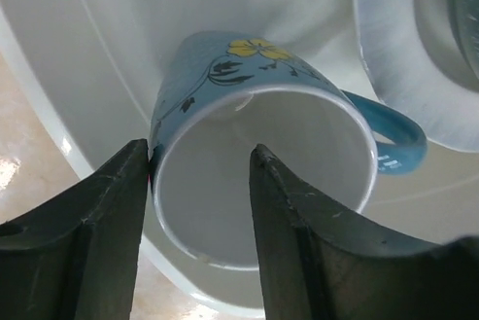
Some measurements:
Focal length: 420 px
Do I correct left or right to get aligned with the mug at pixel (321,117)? Looks like right.
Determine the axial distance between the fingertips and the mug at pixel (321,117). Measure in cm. Around 2.2 cm forward.
